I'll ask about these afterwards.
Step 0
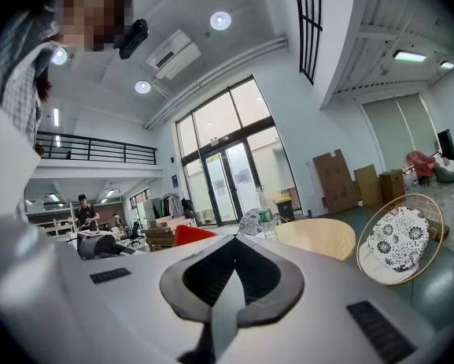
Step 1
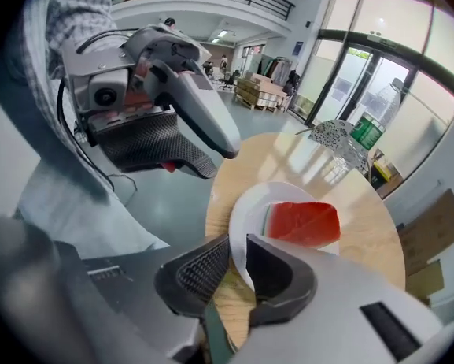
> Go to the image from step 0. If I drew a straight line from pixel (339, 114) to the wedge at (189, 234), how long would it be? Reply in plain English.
The distance of pixel (339, 114) from the wedge at (189, 234) is about 3.43 metres.
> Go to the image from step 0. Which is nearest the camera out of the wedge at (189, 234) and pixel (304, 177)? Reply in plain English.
Comparing the wedge at (189, 234) and pixel (304, 177), the smaller distance from the camera belongs to the wedge at (189, 234).
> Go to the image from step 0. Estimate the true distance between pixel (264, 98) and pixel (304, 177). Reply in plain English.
Measured point to point, pixel (264, 98) and pixel (304, 177) are 2.43 metres apart.
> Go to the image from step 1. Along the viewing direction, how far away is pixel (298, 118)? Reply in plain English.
The camera depth at pixel (298, 118) is 2.91 metres.
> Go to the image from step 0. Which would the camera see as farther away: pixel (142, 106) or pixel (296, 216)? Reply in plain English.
Between pixel (142, 106) and pixel (296, 216), the one lying at greater depth is pixel (142, 106).
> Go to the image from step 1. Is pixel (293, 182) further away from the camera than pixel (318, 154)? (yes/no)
No.
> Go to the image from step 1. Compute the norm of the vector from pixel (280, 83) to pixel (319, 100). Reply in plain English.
The estimated distance from pixel (319, 100) to pixel (280, 83) is 1.14 metres.
